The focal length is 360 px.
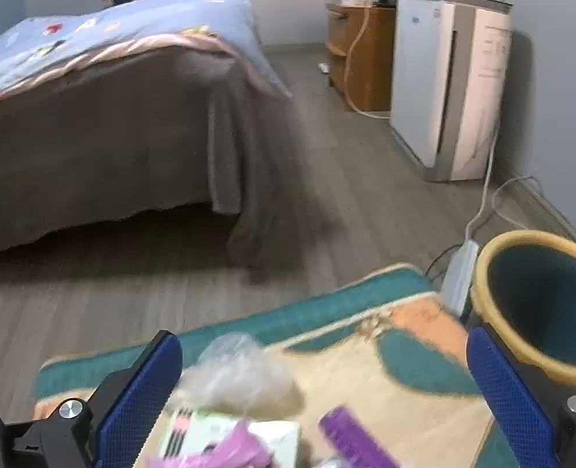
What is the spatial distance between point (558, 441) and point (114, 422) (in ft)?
0.34

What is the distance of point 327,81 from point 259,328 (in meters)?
1.93

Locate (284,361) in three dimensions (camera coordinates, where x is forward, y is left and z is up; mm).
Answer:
(361, 5, -134)

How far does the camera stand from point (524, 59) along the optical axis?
2.579 feet

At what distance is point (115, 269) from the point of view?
0.83 meters

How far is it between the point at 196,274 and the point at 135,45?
520mm

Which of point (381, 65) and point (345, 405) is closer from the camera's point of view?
point (345, 405)

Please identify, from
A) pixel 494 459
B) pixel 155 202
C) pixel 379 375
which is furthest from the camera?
pixel 155 202

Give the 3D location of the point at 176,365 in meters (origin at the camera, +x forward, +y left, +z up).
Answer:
(0.106, 0.037, -0.042)

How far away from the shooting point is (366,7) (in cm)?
125.0

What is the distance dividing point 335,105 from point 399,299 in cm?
143.2

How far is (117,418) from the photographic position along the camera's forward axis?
0.07 meters

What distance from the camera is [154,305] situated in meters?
0.74

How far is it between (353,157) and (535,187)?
2.034ft

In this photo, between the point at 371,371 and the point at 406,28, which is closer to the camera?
the point at 371,371

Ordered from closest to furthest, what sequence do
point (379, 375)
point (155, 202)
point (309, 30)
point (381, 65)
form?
point (379, 375) → point (155, 202) → point (381, 65) → point (309, 30)

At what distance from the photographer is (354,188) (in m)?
1.04

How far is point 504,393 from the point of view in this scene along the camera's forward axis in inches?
3.04

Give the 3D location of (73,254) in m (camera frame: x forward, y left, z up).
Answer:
(0.883, 0.616, -0.057)

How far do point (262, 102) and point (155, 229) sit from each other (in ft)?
1.50

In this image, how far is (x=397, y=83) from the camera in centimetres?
116.0

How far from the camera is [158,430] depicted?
0.30 meters

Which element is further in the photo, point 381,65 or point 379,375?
point 381,65
